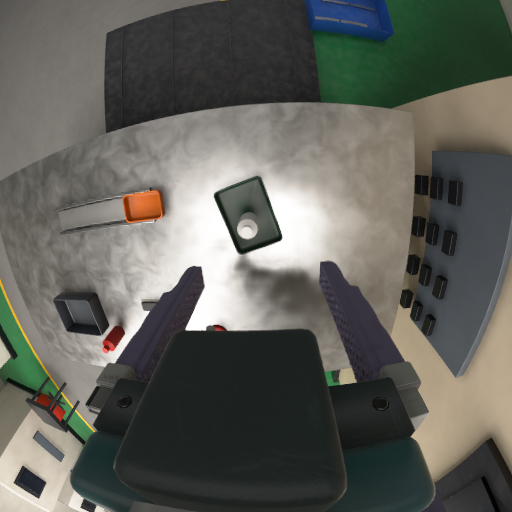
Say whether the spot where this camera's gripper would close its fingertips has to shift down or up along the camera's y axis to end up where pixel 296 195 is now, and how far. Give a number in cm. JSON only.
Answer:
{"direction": "up", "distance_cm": 13.4}

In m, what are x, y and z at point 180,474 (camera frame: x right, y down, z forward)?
(-0.009, 0.027, 0.021)

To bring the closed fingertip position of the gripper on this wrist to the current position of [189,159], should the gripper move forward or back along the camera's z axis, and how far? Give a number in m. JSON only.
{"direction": "forward", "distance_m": 0.285}

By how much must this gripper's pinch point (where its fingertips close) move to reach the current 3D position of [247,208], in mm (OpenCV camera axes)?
(-21, -108, 318)

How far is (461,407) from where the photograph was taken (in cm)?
40.8

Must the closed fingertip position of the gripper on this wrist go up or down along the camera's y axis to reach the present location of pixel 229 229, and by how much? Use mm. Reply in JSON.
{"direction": "up", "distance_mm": 67}

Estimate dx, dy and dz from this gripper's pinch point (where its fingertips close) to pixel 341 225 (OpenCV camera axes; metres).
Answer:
(0.178, -0.078, 0.329)

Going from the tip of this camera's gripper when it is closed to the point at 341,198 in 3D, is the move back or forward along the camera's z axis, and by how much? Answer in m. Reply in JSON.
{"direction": "forward", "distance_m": 0.308}

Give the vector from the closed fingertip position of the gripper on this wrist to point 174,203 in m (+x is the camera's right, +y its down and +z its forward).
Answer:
(-0.174, -0.123, 0.318)

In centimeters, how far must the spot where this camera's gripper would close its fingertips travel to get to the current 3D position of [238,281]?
38.6

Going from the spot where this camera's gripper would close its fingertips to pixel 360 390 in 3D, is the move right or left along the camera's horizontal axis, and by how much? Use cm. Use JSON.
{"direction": "right", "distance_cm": 2.4}

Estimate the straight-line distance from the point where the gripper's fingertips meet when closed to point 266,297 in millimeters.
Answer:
404

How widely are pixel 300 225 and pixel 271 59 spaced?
1106mm

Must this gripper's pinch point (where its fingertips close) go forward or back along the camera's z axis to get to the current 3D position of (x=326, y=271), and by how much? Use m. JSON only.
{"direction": "back", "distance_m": 0.021}

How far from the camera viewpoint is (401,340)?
812mm

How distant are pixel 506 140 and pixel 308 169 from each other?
0.457m

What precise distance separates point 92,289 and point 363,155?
750 millimetres

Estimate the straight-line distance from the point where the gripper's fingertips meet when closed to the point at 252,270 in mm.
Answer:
371

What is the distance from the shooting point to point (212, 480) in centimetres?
2.0

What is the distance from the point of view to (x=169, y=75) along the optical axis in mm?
1038
